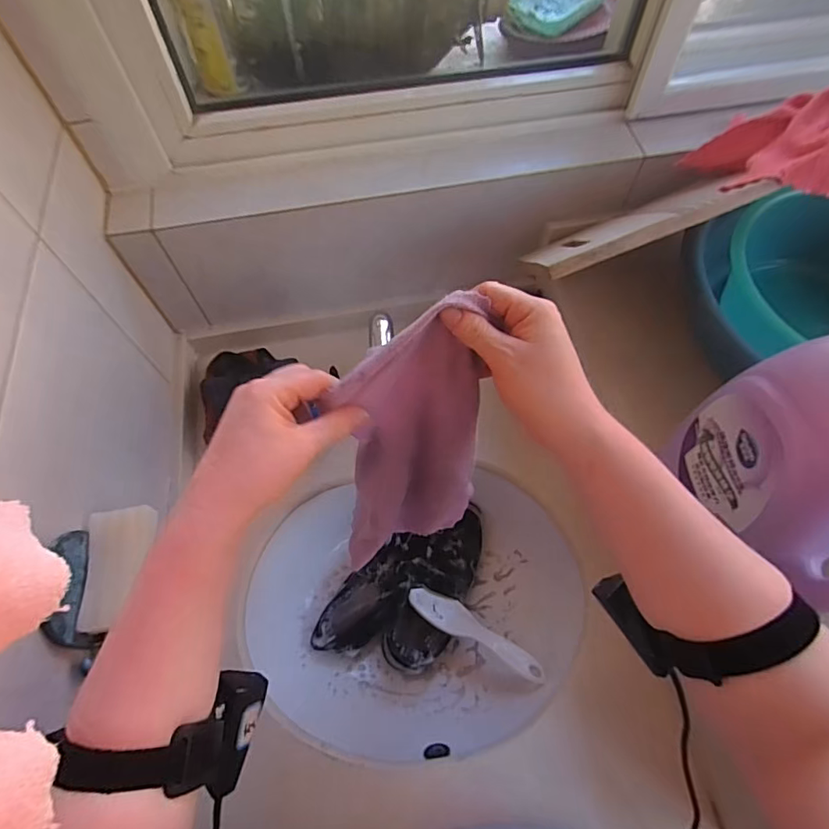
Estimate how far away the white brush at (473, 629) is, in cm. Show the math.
Edge pixels: (409, 594), (544, 673)
Actual span across the line of sight ≈ 21.1 cm
Apparent span = √((544 − 409)² + (673 − 594)²) = 156 px
Focal length ≈ 500 px
Depth = focal length × actual span ÷ apparent span = 500 × 21.1 ÷ 156 = 67.6 cm
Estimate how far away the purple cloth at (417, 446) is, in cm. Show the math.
Edge pixels: (474, 291), (353, 567)
Actual span across the line of sight ≈ 26.4 cm
Apparent span = √((474 − 353)² + (567 − 291)²) = 301 px
Depth = focal length × actual span ÷ apparent span = 500 × 26.4 ÷ 301 = 43.9 cm
